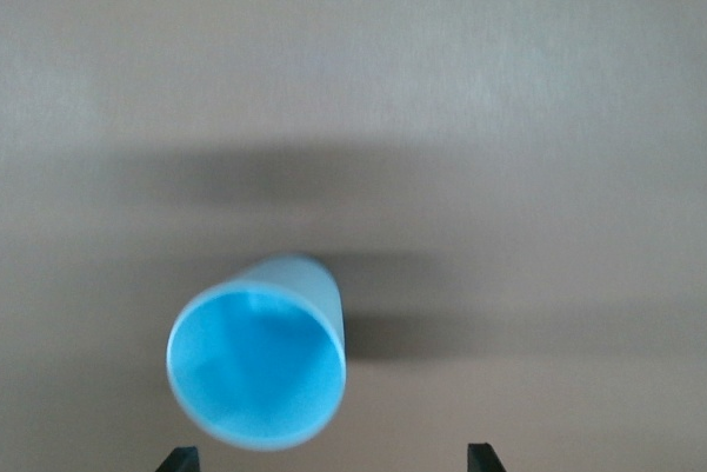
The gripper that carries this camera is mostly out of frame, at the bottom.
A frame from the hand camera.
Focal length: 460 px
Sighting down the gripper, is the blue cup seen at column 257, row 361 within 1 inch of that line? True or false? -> false
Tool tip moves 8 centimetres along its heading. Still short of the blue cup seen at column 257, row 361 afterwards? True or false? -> true
